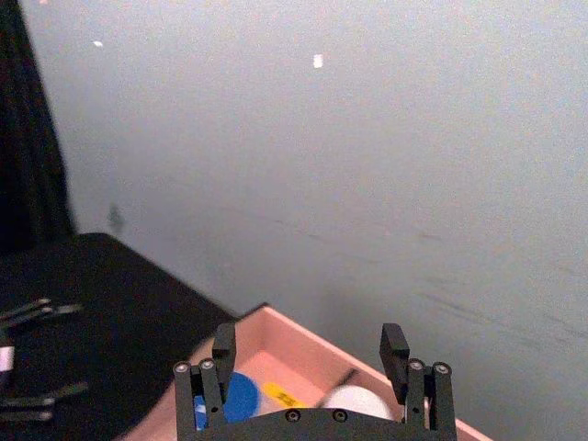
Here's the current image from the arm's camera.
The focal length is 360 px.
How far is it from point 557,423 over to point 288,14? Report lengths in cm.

Estimated: 43.5 centimetres.

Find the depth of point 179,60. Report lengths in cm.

About 46.5 centimetres from the camera.

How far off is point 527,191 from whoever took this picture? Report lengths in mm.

Point 527,191 sits about 265 millimetres away.

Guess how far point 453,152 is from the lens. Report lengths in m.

Somewhere near 0.290 metres.

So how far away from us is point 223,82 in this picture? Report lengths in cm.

42.7 centimetres or so.

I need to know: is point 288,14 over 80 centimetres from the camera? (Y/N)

N

